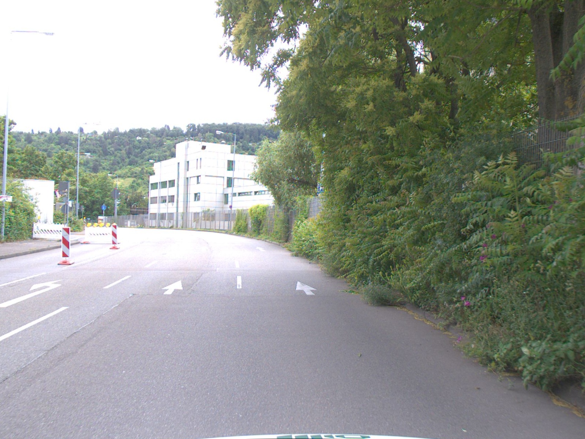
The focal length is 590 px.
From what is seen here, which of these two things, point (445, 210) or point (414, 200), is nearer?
point (445, 210)

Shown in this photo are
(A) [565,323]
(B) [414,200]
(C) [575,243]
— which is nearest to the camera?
(C) [575,243]

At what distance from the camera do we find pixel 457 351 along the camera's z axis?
7.29m

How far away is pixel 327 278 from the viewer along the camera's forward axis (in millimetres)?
16995

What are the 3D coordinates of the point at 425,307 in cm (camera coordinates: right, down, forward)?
(222, 139, 981)

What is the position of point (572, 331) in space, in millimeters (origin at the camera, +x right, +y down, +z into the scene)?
(2649, 1013, 5590)

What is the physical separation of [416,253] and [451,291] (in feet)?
8.83

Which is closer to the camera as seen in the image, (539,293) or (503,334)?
(539,293)

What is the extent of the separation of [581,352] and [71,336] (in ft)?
20.9

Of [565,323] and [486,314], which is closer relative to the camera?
[565,323]

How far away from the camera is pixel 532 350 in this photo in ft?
15.4

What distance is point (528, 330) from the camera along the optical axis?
5816mm

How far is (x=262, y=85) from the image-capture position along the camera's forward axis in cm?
1473

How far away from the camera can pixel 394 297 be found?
36.4ft

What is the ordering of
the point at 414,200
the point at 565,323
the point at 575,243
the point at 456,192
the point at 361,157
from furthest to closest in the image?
the point at 361,157 → the point at 414,200 → the point at 456,192 → the point at 565,323 → the point at 575,243

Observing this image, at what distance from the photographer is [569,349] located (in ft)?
15.9

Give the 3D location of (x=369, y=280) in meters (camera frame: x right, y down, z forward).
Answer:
(1.80, 1.35, 13.83)

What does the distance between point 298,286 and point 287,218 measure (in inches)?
967

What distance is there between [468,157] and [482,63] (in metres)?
2.16

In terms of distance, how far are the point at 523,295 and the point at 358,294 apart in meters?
7.05

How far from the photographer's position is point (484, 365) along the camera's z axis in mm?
6526

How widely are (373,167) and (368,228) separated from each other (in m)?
1.22

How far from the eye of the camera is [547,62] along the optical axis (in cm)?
931
